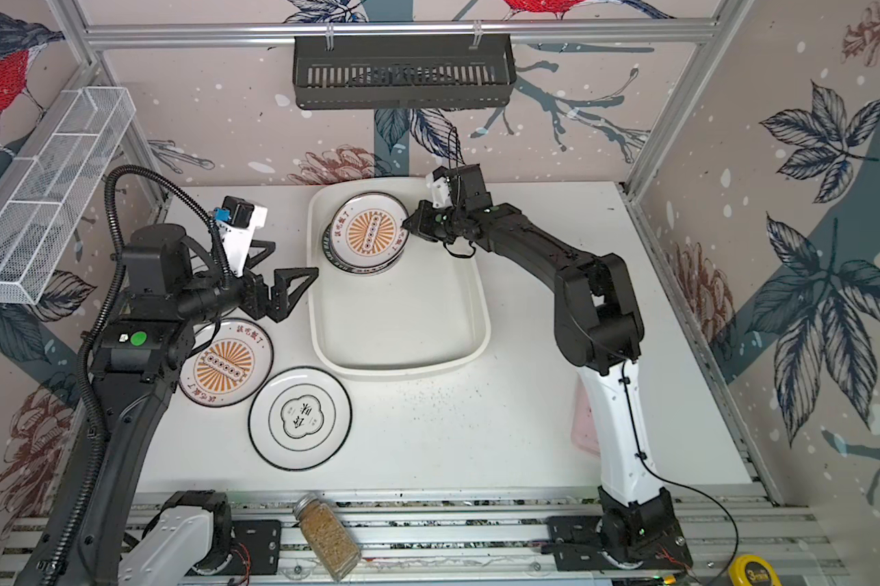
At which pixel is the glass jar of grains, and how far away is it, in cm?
(338, 552), 70.1 cm
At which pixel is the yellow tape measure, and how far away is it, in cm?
(753, 578), 69.7 cm
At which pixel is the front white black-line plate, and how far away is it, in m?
(300, 418), 0.871 m
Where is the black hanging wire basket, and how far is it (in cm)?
(477, 69), 96.1 cm
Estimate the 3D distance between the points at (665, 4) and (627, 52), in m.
0.109
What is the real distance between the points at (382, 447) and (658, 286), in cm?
67.5
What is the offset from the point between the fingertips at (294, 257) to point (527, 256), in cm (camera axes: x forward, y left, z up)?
1.0, -33.1, 0.1
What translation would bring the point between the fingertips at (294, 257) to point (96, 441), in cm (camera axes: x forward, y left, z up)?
-26.5, 13.3, -14.8
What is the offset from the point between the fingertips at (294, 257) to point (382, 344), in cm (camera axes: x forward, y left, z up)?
25.2, -13.0, -17.9
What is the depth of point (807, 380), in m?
0.768
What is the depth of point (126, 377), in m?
0.475
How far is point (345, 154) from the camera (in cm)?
120.5
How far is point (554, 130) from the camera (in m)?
1.155
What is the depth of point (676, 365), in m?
0.943
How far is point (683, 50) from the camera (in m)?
0.989
